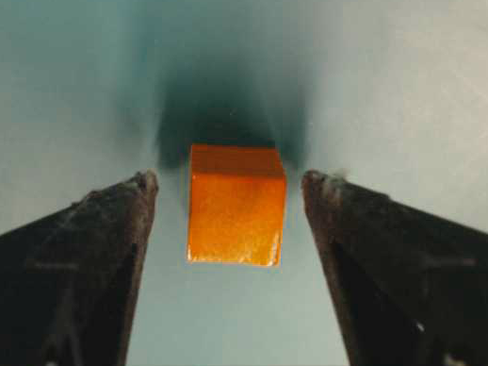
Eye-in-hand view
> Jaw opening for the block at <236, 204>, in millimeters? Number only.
25
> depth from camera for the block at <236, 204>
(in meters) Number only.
0.156
